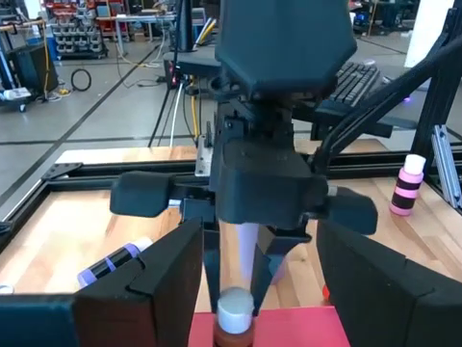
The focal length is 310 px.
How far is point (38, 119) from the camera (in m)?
3.289
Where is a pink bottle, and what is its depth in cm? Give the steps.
Position in the image: (410, 177)
Edges: (399, 214), (417, 155)
Apparent size = sqrt((417 - 399)^2 + (214 - 155)^2) = 62 px
Real size: about 10.0 cm
Depth = focal length * real size / apparent size = 310 * 10.0 / 62 = 50.0 cm
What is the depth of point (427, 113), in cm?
56.0
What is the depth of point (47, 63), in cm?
381.6
